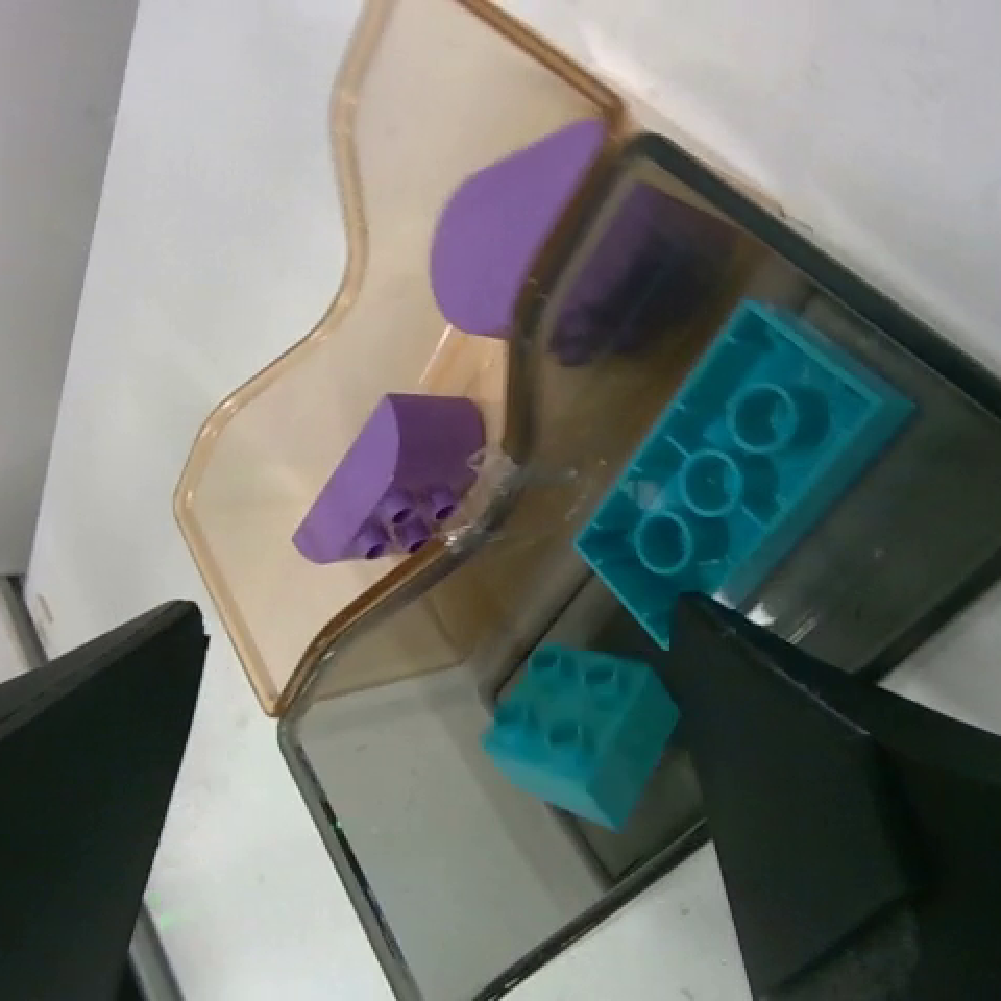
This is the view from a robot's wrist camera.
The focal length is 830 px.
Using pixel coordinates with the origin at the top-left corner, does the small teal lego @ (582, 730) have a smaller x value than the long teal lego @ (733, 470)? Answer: Yes
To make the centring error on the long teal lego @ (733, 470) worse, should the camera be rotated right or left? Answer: Left
